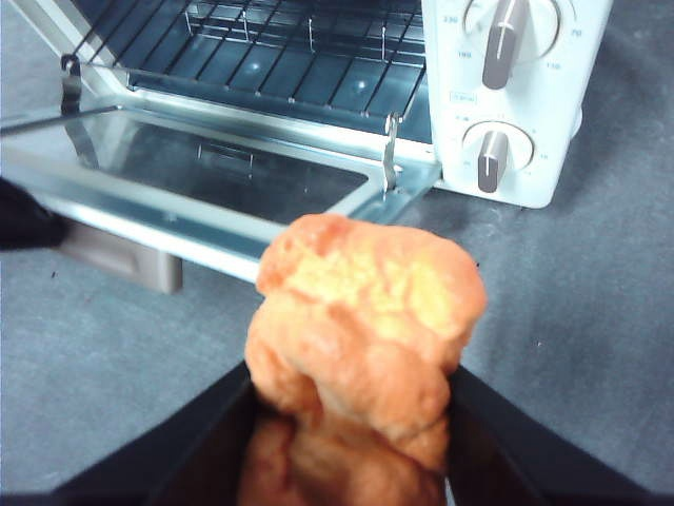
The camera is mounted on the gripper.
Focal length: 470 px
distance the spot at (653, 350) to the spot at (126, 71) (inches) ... 16
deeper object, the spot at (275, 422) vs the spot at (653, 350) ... spot at (653, 350)
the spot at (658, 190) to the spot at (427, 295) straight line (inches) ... 11
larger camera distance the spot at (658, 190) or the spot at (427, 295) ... spot at (658, 190)
